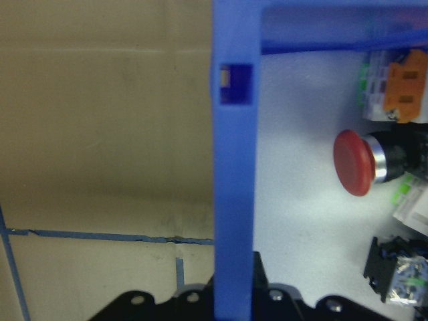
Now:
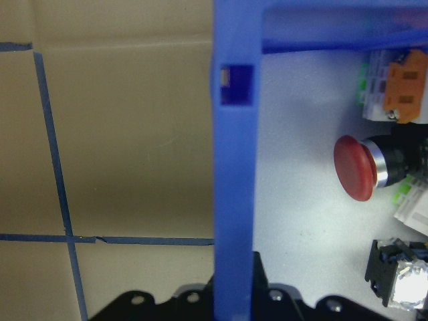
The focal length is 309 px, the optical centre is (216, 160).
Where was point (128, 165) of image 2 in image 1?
[56, 164]
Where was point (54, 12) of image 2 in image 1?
out of view
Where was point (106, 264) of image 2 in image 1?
[40, 256]
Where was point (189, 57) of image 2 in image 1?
[110, 62]
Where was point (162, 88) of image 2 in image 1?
[85, 92]
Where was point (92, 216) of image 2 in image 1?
[24, 211]
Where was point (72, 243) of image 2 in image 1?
[6, 235]
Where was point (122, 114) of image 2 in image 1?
[46, 114]
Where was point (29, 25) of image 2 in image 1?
out of view
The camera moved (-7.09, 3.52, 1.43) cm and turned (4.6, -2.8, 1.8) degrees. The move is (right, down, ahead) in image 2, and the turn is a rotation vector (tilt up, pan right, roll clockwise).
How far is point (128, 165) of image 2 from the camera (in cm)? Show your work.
Same point in image 1: (56, 164)
Lens distortion: small
Corrected for the turn = (56, 164) rotated by (-4.6, 2.8, -1.8) degrees = (75, 193)
Parallax in x = 75 − 128 = -53 px
Pixels from centre = 75 − 216 = -141 px
Depth = (focal length × move right − pixels from centre × move ahead) / parallax = (309 × (-7.09) − (-141) × 1.43) / (-53) = (-2190.81 − (-201.63)) / (-53) = -1989.18 / (-53) = 37.5 cm
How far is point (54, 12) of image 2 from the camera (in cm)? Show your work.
Same point in image 1: out of view, so can't triangulate
Depth ≈ 33.0 cm
